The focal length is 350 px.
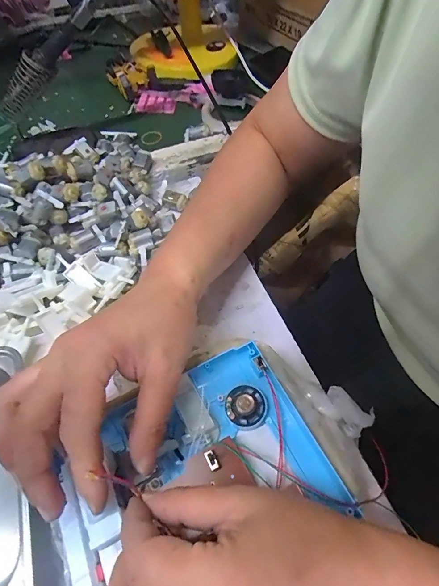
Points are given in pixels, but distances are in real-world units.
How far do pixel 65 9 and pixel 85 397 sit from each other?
100.1 cm

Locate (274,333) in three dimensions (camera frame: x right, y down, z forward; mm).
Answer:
(51, 37, 325)

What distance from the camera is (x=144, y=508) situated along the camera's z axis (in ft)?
0.613

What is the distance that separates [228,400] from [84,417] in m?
0.107

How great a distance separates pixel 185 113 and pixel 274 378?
1.453ft

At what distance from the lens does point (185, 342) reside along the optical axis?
22.1 cm

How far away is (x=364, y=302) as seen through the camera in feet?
1.436

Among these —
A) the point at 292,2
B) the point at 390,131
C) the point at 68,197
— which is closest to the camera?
the point at 390,131

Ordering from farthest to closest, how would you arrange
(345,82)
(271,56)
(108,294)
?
(271,56) → (108,294) → (345,82)

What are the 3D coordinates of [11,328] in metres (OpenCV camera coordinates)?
(-0.186, 0.031, 0.321)

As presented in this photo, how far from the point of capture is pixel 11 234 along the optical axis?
14.29 inches

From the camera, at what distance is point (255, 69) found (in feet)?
2.000

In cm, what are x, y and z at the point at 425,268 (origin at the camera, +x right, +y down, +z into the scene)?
(12.7, -1.5, 21.5)

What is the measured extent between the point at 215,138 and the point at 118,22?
1.611 ft

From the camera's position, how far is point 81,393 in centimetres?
18.4

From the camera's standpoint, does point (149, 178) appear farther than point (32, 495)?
Yes

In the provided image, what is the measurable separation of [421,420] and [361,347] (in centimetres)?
9.8

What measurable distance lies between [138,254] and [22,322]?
124mm

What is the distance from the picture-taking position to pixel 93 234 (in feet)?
1.280

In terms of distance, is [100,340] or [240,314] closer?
[100,340]

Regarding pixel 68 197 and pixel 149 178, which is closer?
pixel 68 197

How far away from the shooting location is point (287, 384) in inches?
10.45

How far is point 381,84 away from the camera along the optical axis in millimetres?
227
